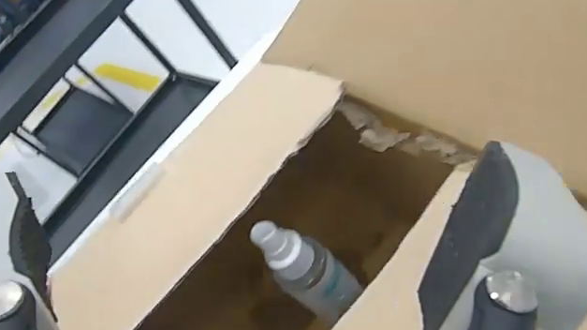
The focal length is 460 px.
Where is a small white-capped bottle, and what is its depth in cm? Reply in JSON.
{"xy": [305, 274], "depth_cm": 26.1}
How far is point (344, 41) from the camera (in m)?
0.299
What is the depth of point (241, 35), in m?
1.920
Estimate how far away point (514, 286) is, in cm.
7.4
